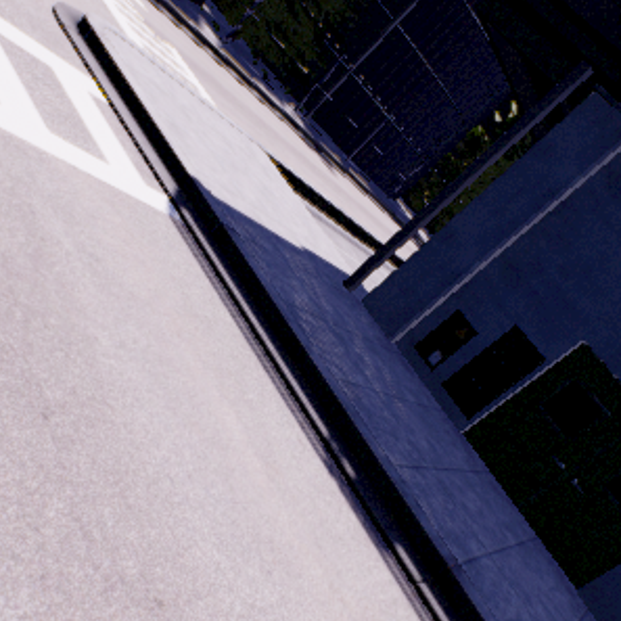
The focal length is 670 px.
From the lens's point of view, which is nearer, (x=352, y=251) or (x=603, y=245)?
(x=603, y=245)

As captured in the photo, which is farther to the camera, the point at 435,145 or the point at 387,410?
the point at 435,145

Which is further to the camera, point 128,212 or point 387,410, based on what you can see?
point 387,410

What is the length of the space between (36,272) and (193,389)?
149 centimetres

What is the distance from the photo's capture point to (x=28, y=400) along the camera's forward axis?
12.7 feet

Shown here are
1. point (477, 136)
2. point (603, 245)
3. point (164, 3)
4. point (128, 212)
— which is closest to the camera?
point (128, 212)

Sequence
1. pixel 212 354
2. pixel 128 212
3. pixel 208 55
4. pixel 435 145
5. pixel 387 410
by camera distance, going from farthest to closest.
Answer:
pixel 435 145
pixel 208 55
pixel 387 410
pixel 128 212
pixel 212 354

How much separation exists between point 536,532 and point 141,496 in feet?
26.7

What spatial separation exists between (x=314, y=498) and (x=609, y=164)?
7952mm

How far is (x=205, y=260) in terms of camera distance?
26.7 feet

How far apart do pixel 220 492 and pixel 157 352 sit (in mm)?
1402

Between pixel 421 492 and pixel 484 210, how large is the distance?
584 cm

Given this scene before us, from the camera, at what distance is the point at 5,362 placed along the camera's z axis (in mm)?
3954

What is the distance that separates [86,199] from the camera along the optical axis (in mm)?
6664

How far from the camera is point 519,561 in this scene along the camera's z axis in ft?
27.6

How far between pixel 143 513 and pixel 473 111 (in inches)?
1624

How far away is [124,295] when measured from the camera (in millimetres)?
5798

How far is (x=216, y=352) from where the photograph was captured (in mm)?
6436

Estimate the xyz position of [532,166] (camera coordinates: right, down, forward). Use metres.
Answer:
(3.58, -2.23, 11.35)

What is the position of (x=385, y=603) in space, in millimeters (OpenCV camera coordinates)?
(645, 2503, 5396)

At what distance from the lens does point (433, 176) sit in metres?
52.5

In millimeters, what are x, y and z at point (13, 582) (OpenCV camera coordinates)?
(-1347, 1236, 2863)

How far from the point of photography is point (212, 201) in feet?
29.6
